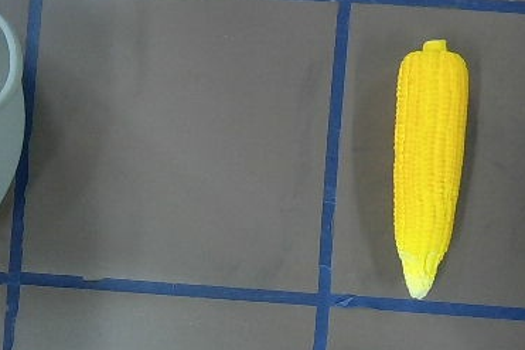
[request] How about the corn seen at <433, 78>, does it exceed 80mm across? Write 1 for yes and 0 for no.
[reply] 0
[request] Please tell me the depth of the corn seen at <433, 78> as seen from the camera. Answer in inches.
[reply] 18.6in
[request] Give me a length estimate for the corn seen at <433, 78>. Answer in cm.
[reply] 18.8cm
